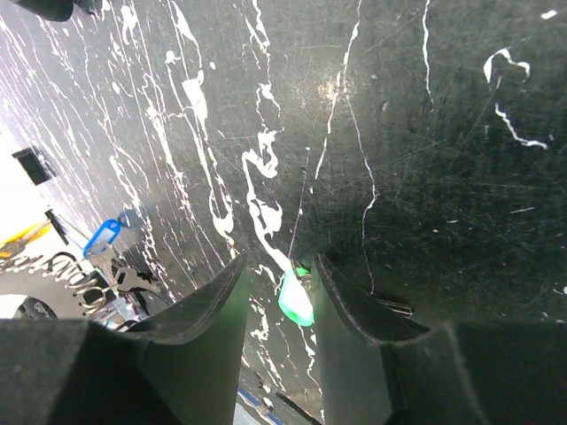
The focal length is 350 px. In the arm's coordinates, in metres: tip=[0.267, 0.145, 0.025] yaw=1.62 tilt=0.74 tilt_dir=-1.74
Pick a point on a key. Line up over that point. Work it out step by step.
Key: at (130, 281)
Where the gripper would land: (300, 245)
Error right in the picture ≈ -0.228 m
Error up in the picture ≈ -0.201 m
Picture right, in the arm's axes = (cos(yaw), sin(yaw)) = (cos(1.62), sin(1.62)) = (-0.049, 0.999)
Picture up, in the arm's axes = (-sin(yaw), cos(yaw)) = (-0.999, -0.049)
Move = error right * picture right + error up * picture up = -0.228 * (-0.049, 0.999) + (-0.201) * (-0.999, -0.049) = (0.212, -0.218) m
Target = tip + move = (0.267, 0.145) + (0.212, -0.218) = (0.479, -0.073) m
Distance to move = sqrt(0.212^2 + (-0.218)^2) = 0.304 m
Lined up before the move (within 0.02 m)? 0.304 >= 0.02, so no
